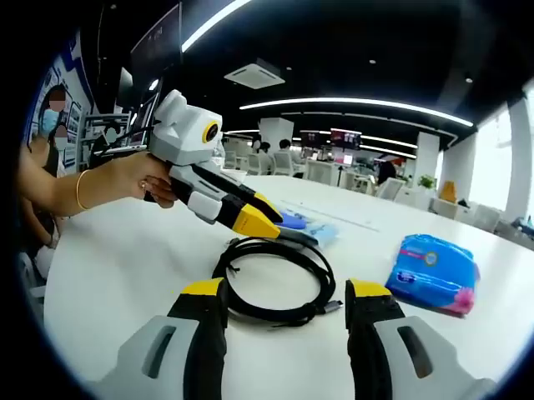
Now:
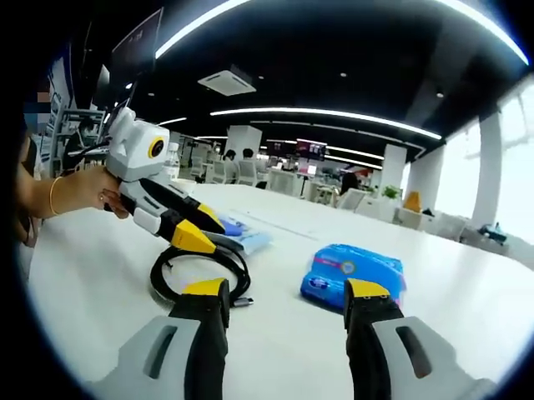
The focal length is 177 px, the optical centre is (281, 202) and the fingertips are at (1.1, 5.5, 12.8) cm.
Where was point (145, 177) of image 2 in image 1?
[196, 163]
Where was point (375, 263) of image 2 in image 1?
[455, 253]
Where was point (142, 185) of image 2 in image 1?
[194, 170]
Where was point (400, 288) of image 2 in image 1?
[474, 278]
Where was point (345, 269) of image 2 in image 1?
[428, 260]
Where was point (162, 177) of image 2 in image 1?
[212, 165]
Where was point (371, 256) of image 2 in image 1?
[451, 245]
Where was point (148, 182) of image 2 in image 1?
[199, 169]
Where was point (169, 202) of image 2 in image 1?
[227, 188]
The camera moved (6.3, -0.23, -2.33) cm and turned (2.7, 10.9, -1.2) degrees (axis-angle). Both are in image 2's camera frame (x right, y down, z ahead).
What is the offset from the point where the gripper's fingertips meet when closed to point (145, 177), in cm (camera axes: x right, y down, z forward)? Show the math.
In image 1: (196, 163)
Lens distortion: too large to triangulate
Depth ≈ 16.9 cm
Right of the camera ≈ -16.8 cm
Down from the camera ≈ -3.2 cm
Offset = (right, down, depth) - fingertips = (-16.8, -3.2, 16.9) - (1.1, 5.5, 12.8) = (-17.9, -8.7, 4.1) cm
Between the fingers? no
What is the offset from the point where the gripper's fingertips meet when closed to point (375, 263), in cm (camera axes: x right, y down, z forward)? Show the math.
In image 1: (455, 253)
Lens distortion: too large to triangulate
Depth ≈ 17.8 cm
Right of the camera ≈ 11.1 cm
Down from the camera ≈ 7.2 cm
Offset = (right, down, depth) - fingertips = (11.1, 7.2, 17.8) - (1.1, 5.5, 12.8) = (10.0, 1.7, 5.0) cm
Between the fingers? no
